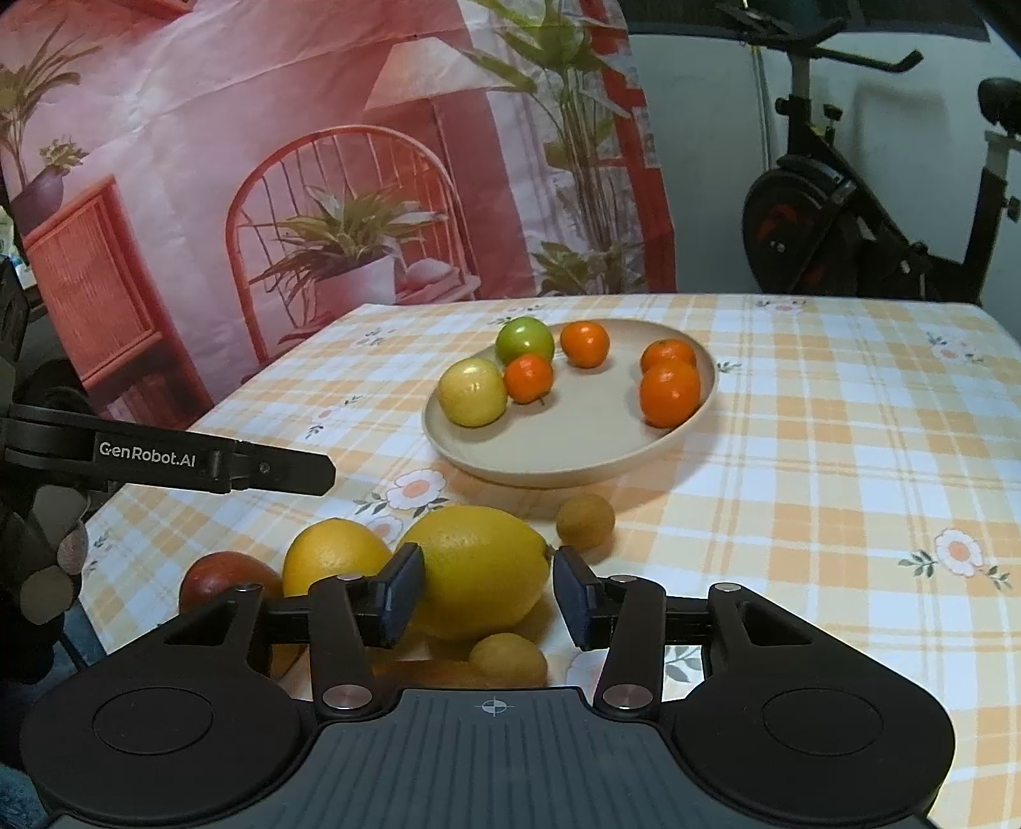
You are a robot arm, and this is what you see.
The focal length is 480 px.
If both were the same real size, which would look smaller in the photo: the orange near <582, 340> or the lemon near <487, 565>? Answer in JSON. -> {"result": "the orange"}
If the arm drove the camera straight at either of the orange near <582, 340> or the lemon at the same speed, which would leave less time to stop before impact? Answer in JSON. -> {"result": "the lemon"}
